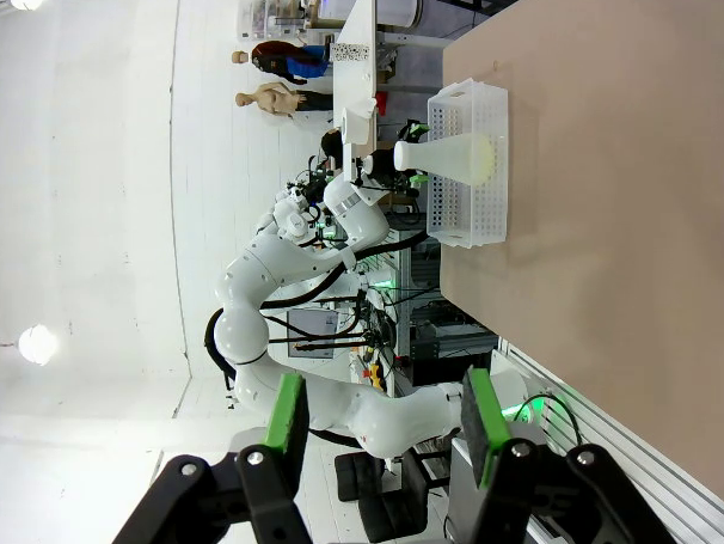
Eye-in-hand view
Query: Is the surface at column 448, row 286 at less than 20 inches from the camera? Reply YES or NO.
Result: NO.
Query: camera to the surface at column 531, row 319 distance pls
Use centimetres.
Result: Approximately 65.4 centimetres.
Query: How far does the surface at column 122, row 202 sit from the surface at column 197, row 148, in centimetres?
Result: Approximately 95.4 centimetres.
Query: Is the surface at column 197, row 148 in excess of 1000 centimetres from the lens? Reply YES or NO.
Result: NO.
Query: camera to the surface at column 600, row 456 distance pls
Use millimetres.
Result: Approximately 99 millimetres.
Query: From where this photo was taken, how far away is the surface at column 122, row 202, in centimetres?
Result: Approximately 391.4 centimetres.
